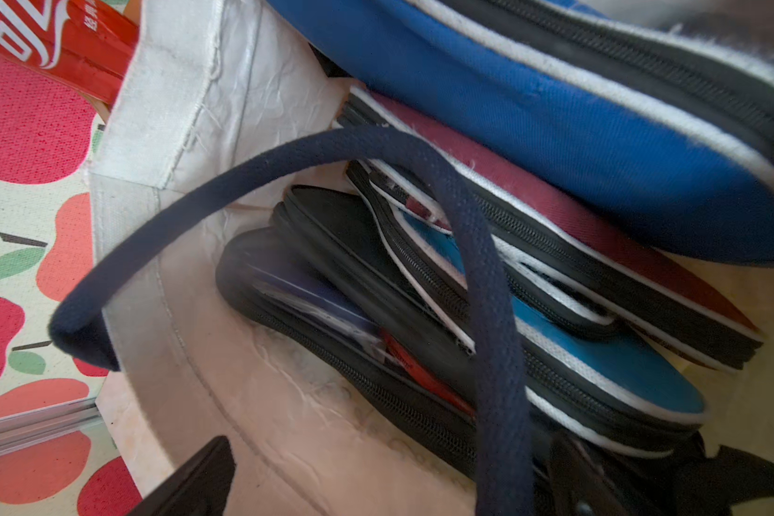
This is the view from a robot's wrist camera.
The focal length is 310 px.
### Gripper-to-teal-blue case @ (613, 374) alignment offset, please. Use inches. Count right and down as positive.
(+3.4, +0.0)

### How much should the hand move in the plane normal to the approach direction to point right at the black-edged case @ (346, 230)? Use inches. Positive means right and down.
(-0.9, -1.1)

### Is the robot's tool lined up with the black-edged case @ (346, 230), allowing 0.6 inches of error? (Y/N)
N

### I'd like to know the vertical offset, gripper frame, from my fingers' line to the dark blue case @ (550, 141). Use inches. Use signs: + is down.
-3.0

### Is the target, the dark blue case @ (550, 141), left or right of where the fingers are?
right

